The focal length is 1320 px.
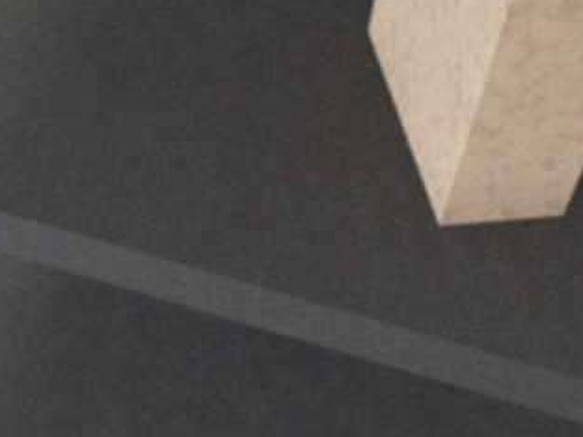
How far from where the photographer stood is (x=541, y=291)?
354 millimetres

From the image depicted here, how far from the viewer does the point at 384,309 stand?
0.344 metres

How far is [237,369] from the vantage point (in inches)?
19.78

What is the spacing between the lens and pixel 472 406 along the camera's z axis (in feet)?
1.658

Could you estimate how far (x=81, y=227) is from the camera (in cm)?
34.9

